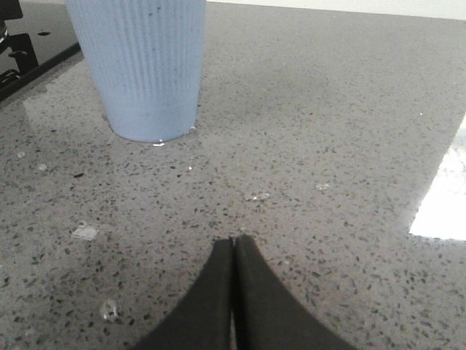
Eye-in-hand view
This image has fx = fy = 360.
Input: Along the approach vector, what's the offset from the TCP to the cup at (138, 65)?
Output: Approx. 0.094 meters.
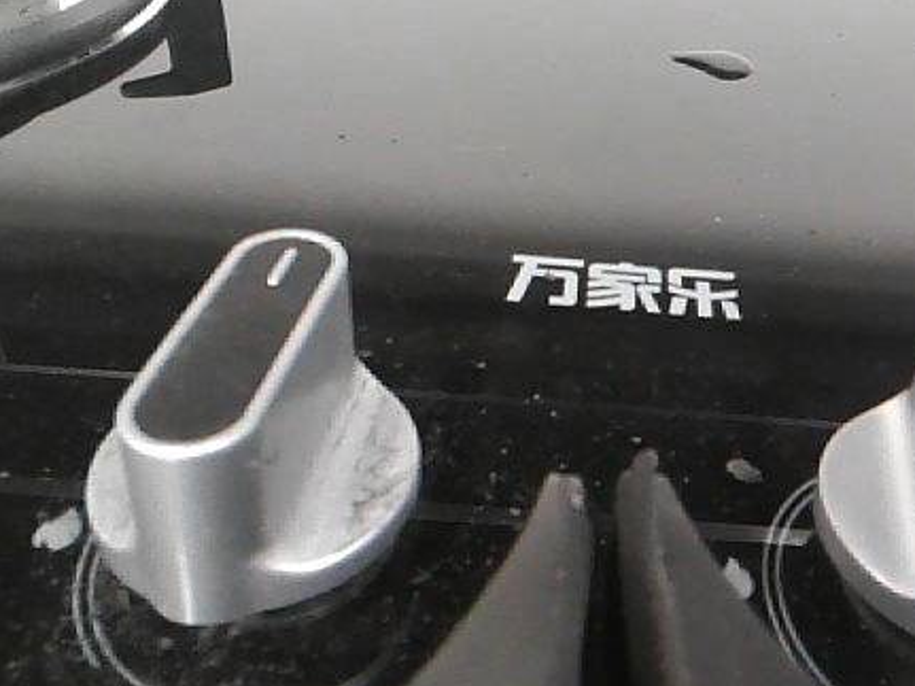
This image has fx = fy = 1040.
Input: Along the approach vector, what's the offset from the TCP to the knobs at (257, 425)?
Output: Approx. 0.011 meters.
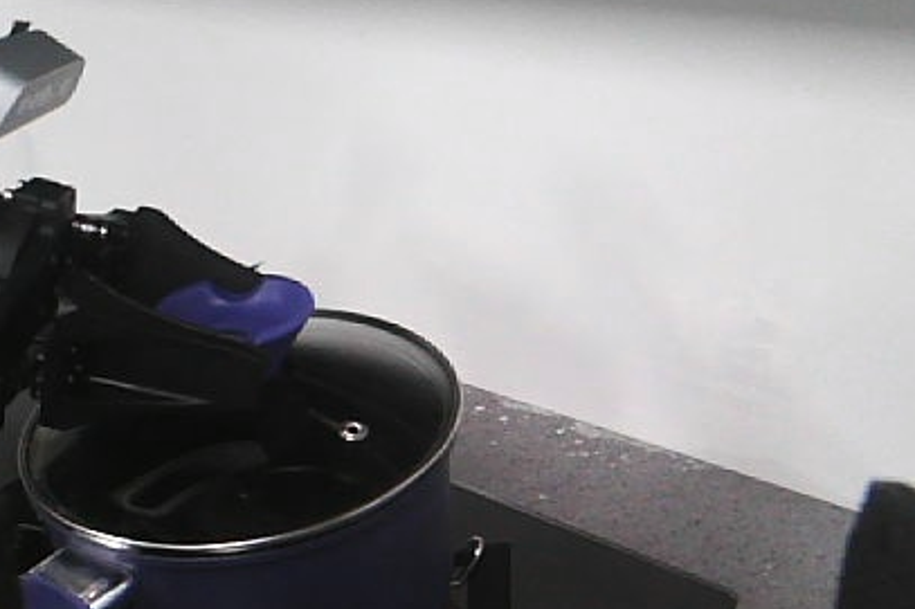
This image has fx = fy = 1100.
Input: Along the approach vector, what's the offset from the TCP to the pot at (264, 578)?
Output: Approx. 0.210 meters.
